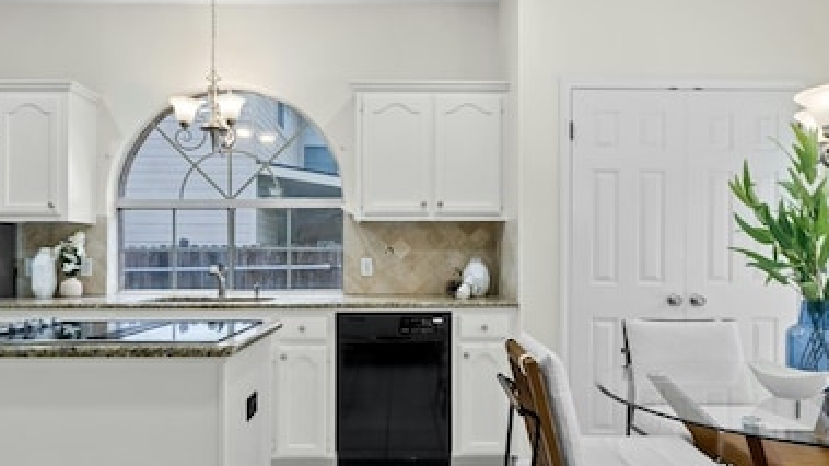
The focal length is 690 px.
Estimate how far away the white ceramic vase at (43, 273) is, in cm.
423.4
